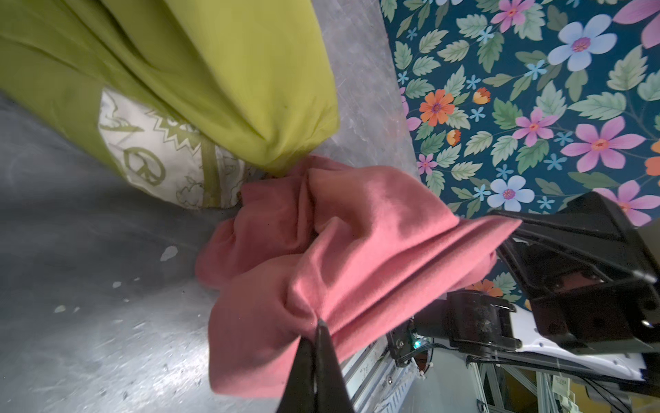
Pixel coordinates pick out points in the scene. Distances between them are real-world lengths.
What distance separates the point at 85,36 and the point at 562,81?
75.0cm

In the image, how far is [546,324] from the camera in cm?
17.4

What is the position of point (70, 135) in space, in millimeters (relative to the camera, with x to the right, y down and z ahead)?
(-128, -36, 119)

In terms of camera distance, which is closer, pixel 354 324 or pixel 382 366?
pixel 354 324

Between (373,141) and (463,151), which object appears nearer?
(373,141)

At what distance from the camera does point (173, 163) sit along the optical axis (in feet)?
0.600

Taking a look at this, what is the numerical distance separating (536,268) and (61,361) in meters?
0.331

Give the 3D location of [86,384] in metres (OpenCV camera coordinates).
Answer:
(-0.142, 0.101, 0.141)

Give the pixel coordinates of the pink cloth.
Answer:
[339,251]

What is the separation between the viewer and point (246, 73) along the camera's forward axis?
0.499 feet

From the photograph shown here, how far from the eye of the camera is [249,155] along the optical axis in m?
0.196

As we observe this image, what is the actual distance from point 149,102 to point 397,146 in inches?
20.20

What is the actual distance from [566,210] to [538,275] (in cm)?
6.3

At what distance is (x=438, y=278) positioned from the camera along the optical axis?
119mm

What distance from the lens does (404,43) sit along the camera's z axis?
0.668 metres

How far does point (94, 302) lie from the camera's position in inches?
5.88

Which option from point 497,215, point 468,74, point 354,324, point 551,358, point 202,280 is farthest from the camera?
point 468,74

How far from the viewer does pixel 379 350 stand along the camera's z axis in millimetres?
361
